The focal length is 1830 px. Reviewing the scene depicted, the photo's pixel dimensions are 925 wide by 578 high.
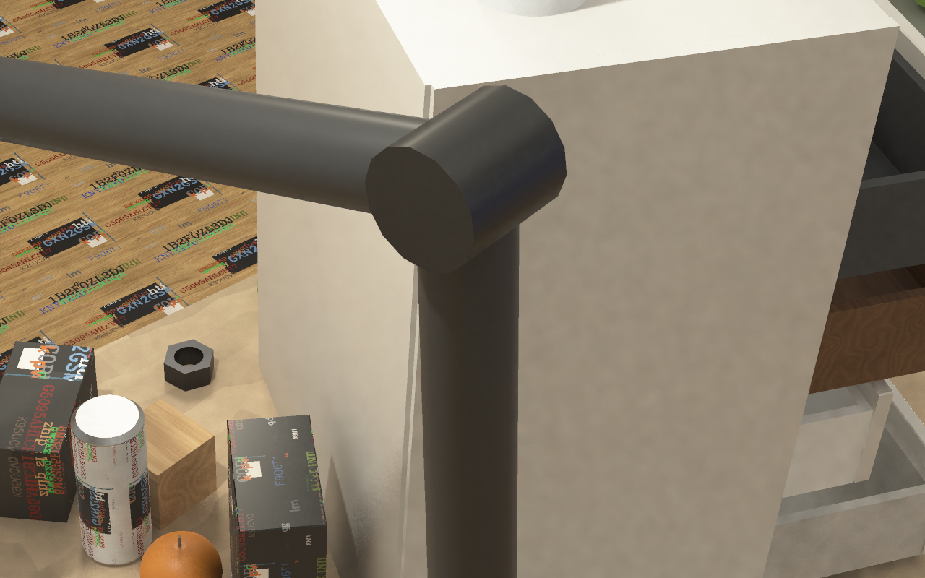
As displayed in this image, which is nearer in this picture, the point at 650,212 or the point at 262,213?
the point at 650,212

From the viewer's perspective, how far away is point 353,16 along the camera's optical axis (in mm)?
1092

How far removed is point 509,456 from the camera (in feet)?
2.811

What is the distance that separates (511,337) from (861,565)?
696 mm

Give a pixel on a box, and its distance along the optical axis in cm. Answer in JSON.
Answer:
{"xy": [275, 499], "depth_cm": 124.0}

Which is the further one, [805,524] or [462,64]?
[805,524]

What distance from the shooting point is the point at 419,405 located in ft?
3.674

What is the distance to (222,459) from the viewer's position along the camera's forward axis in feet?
4.872

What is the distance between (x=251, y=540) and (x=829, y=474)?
0.424m

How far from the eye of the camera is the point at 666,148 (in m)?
1.054

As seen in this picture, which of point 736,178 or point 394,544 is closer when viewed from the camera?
point 736,178

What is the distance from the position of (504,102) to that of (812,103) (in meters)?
0.350

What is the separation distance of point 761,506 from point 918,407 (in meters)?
0.346

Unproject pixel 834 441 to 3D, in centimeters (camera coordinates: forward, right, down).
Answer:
(131.1, 26.6, 10.9)

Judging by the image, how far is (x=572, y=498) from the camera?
1.224 meters

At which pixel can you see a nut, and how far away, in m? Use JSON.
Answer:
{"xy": [188, 357], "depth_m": 1.565}

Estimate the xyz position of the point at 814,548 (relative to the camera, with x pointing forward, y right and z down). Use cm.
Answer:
(138.6, 26.6, 19.6)

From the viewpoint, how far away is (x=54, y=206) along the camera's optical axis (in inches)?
128.31

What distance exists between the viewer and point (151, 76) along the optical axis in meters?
3.602
